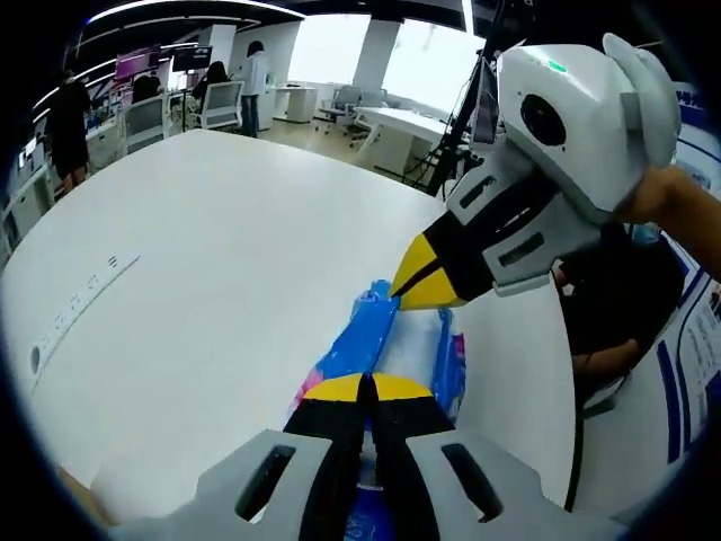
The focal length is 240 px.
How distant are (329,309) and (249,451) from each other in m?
0.176

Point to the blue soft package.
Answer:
(389, 337)

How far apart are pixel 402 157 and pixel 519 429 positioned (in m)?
2.579

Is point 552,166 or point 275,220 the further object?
point 275,220

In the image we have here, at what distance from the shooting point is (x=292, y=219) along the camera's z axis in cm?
30.6

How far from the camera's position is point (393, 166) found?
8.047 feet

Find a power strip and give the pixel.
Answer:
(74, 316)

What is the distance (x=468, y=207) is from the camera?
124 mm

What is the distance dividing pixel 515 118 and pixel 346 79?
5148 mm

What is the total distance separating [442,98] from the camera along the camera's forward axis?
3.404 meters

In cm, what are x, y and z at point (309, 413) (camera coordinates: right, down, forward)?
(-2.0, 4.9, 6.9)

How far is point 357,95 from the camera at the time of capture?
3.316 meters

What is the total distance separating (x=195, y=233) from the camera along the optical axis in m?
0.243

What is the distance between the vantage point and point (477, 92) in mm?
434

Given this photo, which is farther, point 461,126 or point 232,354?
point 461,126

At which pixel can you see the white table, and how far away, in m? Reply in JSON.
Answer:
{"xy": [227, 259], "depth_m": 0.229}

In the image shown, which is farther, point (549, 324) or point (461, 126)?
point (461, 126)

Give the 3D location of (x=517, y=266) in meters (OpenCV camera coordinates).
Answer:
(0.072, -0.001, 0.100)

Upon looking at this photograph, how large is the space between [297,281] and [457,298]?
16.5cm

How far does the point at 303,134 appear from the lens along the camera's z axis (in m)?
3.321
